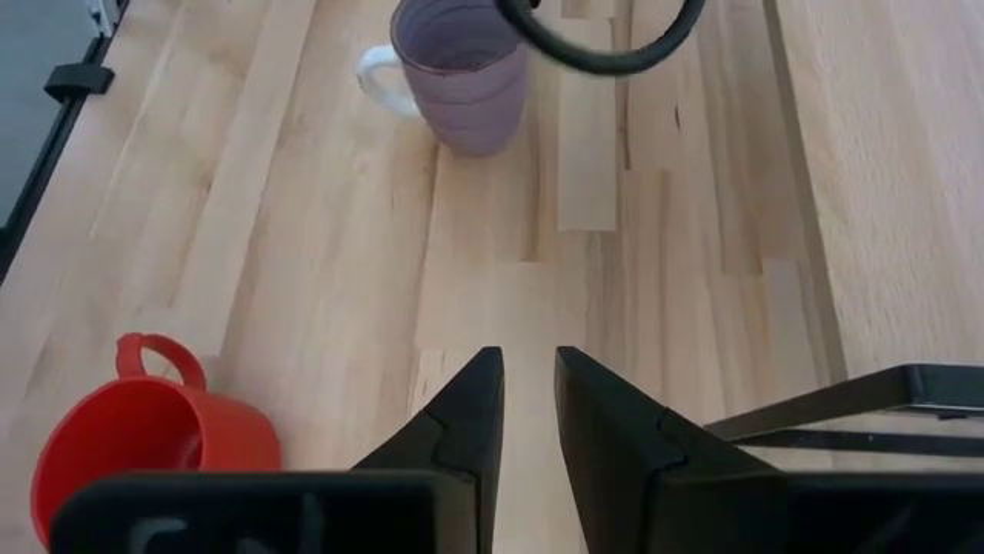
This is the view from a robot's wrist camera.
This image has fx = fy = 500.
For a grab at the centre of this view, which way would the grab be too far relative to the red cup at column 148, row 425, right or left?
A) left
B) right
B)

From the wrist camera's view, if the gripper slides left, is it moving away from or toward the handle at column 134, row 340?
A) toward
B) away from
A)

